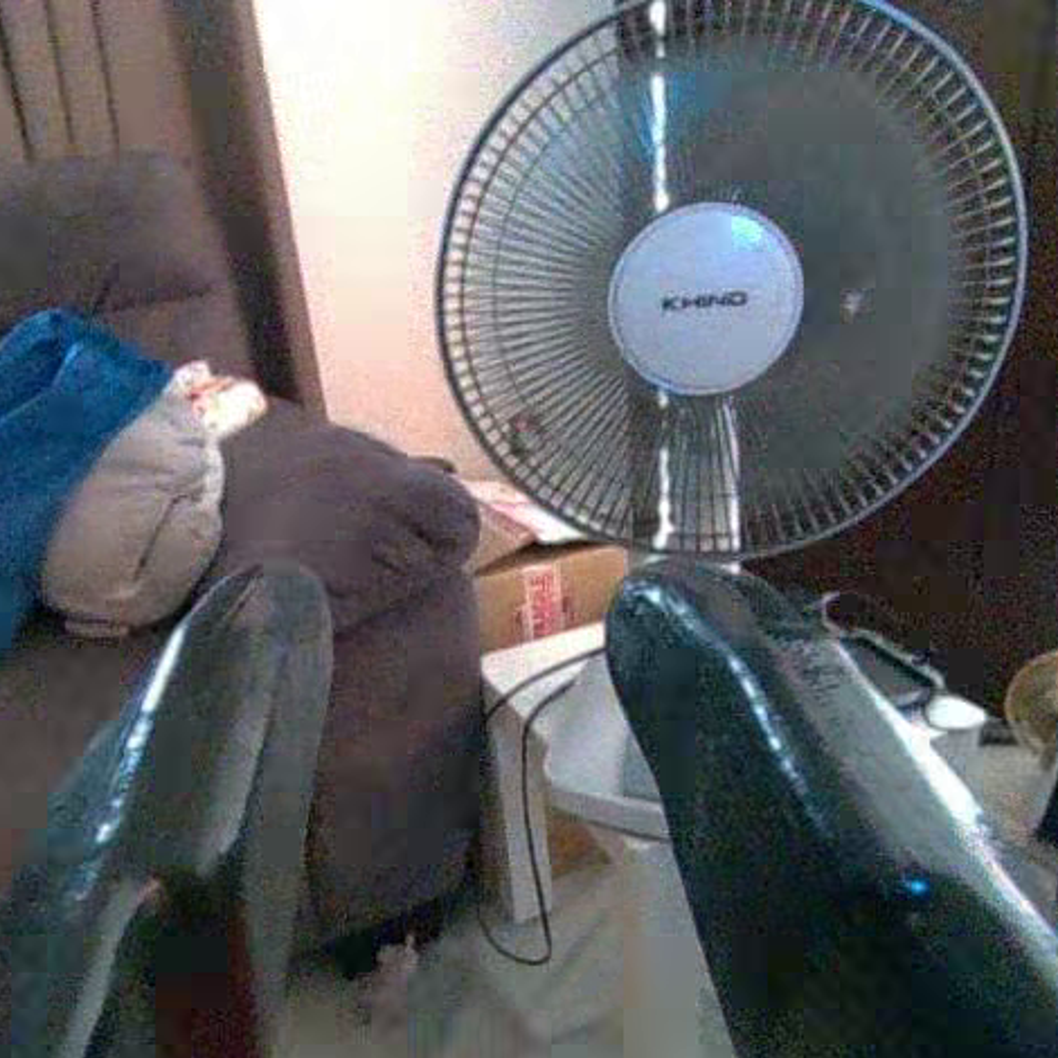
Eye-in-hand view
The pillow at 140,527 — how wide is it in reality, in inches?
Around 5.6 inches
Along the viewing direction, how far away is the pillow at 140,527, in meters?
Around 0.871 meters
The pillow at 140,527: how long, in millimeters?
Around 241 millimeters
